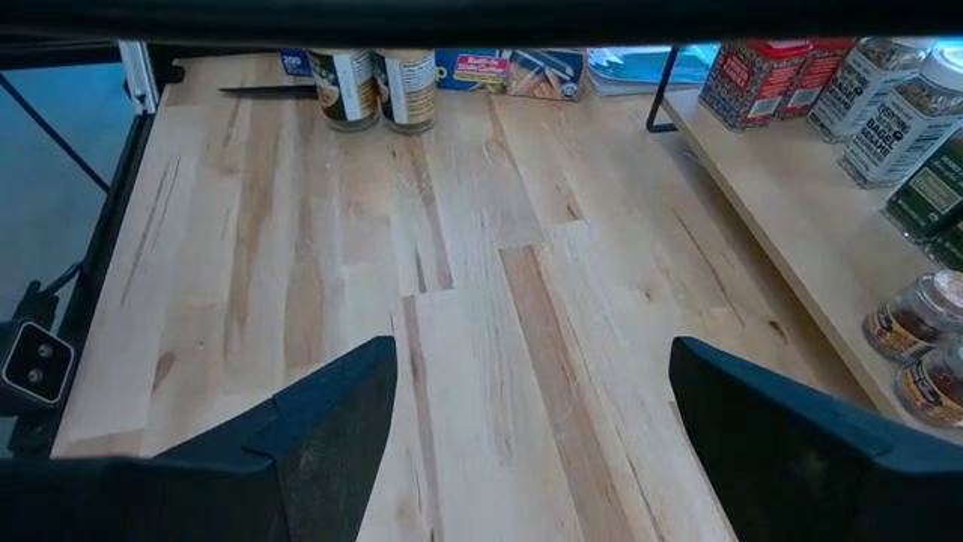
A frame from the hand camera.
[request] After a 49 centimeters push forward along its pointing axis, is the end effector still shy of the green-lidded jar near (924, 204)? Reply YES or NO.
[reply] NO.
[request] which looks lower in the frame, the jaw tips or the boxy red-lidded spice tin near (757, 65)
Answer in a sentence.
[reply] In the frame, the jaw tips appear lower than the boxy red-lidded spice tin near (757, 65).
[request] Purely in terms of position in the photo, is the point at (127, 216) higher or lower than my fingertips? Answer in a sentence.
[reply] The point at (127, 216) is higher in the photo.
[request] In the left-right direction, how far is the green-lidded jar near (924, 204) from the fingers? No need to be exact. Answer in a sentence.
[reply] Compared with the fingertips, the green-lidded jar near (924, 204) sits off to the side by 33 centimeters to the right.
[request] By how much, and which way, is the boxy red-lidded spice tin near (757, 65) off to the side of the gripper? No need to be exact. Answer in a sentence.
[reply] I need to move sideways to line up with the boxy red-lidded spice tin near (757, 65), and the move is 22 centimeters to the right.
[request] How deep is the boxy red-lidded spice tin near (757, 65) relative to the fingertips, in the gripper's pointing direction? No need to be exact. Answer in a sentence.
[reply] The along-axis distance from the fingertips to the boxy red-lidded spice tin near (757, 65) works out to 37 centimeters.
